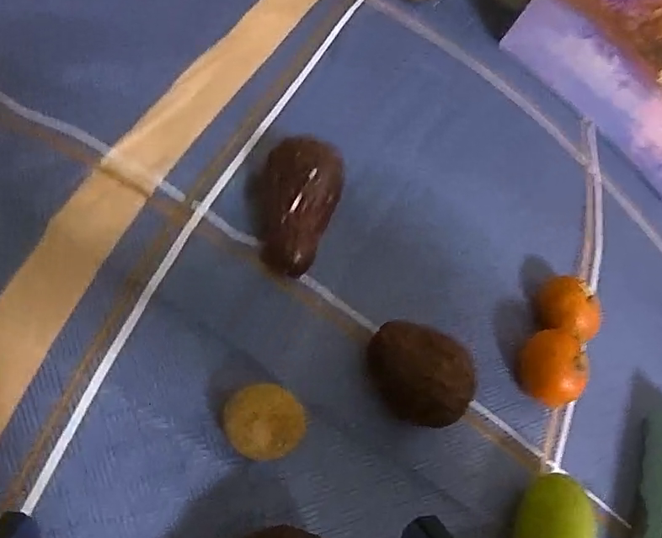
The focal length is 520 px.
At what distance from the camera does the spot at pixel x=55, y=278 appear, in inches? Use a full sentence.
The z-distance from the camera to the spot at pixel x=55, y=278 is 6.4 in.
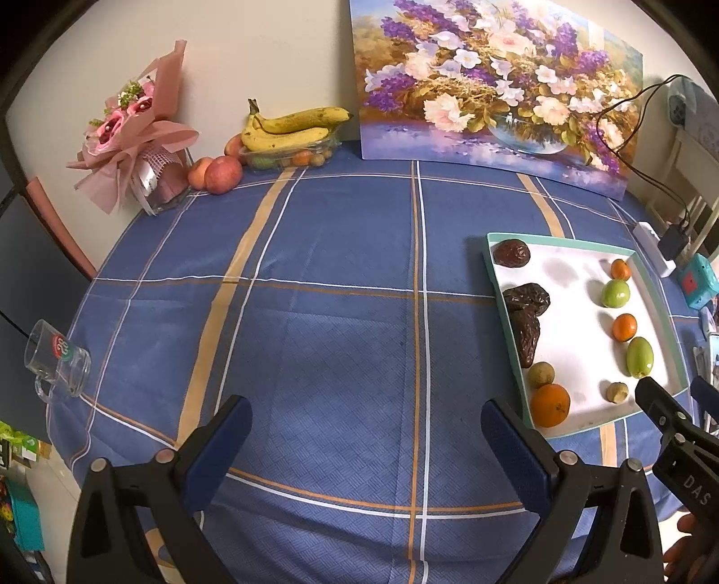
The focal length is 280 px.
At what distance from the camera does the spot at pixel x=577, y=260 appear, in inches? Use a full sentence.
The z-distance from the camera to the spot at pixel x=577, y=260 is 11.5 in.
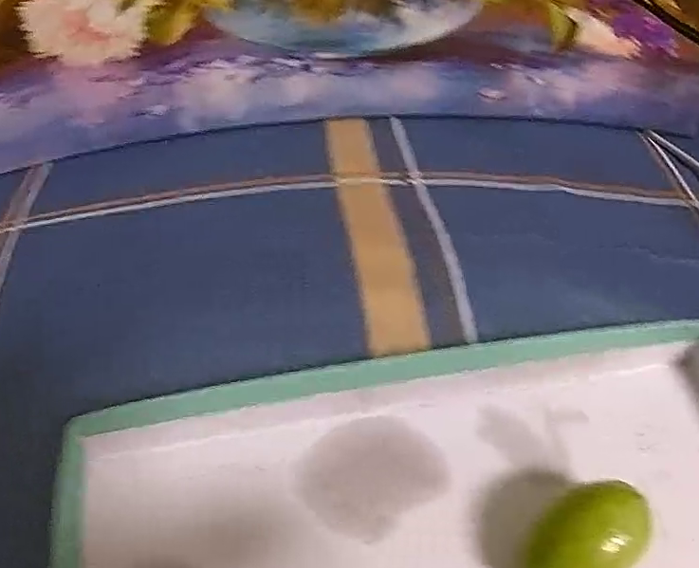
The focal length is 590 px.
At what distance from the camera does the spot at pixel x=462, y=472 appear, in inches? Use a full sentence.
The z-distance from the camera to the spot at pixel x=462, y=472 is 8.5 in.
